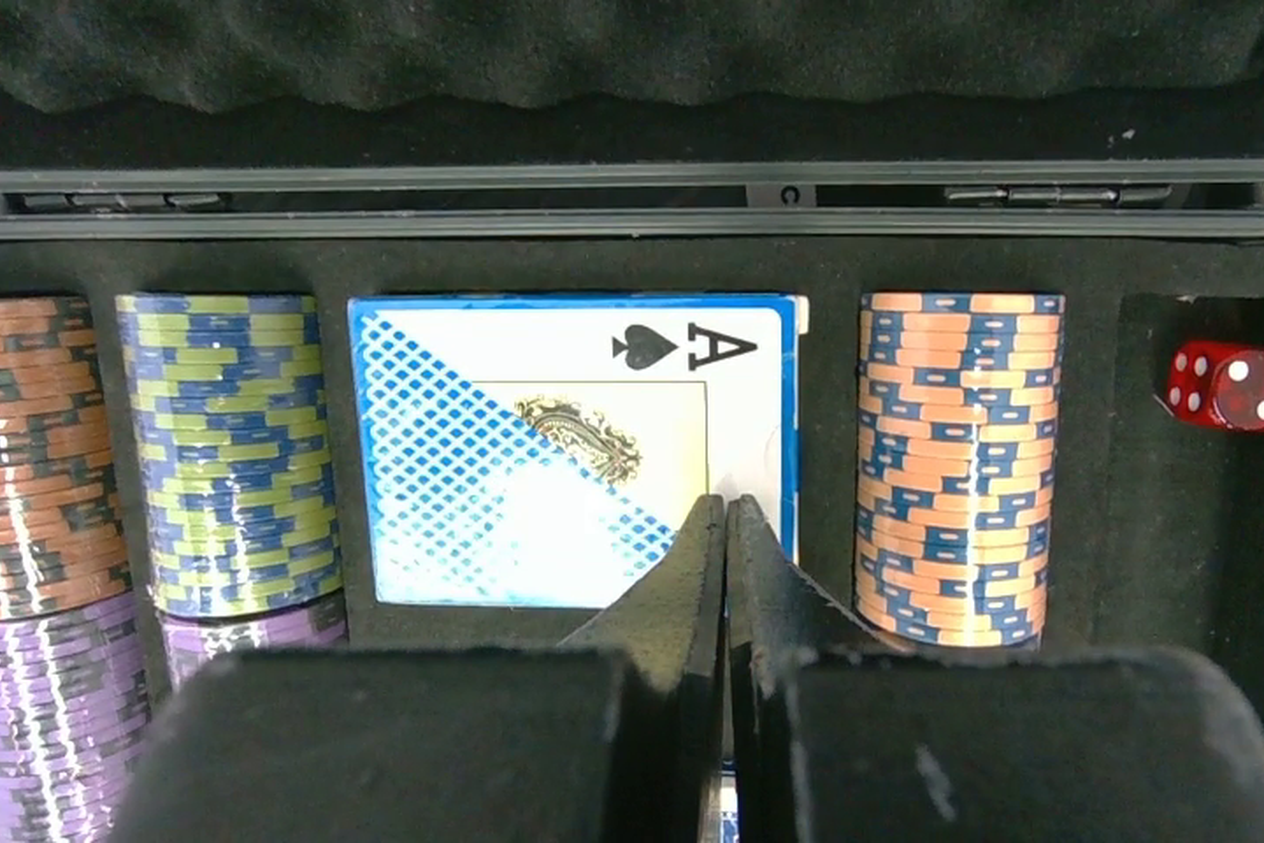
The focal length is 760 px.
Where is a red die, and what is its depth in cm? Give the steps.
Position in the image: (1228, 390)
Opposite edges: (1224, 427), (1234, 345)
Apparent size = √((1234 - 1224)² + (427 - 345)²) = 83 px
Actual size ≈ 1.7 cm
Distance from the camera = focal length · actual size / apparent size = 760 · 1.7 / 83 = 15.6 cm
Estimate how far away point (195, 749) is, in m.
0.031
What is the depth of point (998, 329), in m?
0.135
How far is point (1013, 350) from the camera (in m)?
0.136
